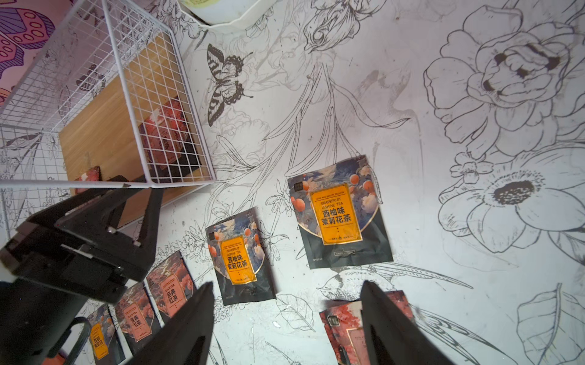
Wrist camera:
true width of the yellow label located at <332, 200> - 1.4 inches.
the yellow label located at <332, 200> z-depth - 7.7 inches.
